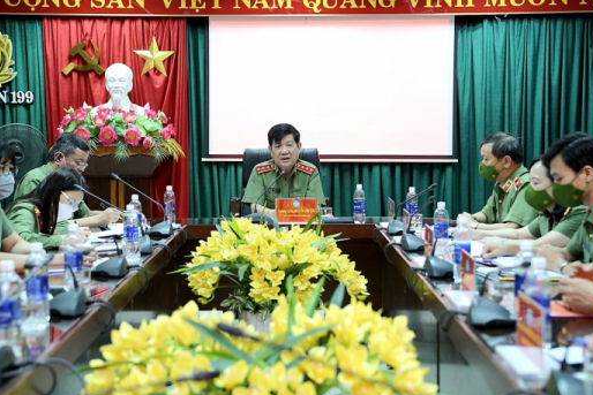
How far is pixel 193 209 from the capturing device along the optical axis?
5.39 m

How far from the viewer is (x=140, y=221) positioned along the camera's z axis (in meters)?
2.93

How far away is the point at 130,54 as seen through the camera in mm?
5213

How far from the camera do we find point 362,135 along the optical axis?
525 centimetres

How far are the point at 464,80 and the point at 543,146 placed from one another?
0.83m

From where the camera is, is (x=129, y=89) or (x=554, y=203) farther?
(x=129, y=89)

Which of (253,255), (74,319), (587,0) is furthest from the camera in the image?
(587,0)

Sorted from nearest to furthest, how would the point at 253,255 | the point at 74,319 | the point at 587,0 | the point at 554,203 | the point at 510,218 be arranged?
the point at 74,319 < the point at 253,255 < the point at 554,203 < the point at 510,218 < the point at 587,0

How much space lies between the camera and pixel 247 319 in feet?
6.29

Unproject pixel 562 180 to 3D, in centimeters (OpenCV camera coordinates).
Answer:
(83, -5, 202)

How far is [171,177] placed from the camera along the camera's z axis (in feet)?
17.6

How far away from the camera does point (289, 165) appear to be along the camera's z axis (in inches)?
150

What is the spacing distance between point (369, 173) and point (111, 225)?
2680 millimetres

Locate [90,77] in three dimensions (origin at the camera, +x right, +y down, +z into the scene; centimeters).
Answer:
(-168, -98, 522)

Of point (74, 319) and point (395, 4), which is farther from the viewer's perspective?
point (395, 4)

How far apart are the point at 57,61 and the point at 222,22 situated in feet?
4.55

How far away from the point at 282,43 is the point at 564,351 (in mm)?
4302

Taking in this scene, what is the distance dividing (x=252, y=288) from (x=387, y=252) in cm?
104

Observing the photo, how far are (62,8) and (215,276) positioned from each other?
13.0ft

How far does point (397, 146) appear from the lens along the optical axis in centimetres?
525

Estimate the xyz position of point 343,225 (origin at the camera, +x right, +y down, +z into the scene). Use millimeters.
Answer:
(244, 144, 3378)

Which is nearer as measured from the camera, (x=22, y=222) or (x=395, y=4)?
(x=22, y=222)

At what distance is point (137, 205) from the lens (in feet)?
10.9
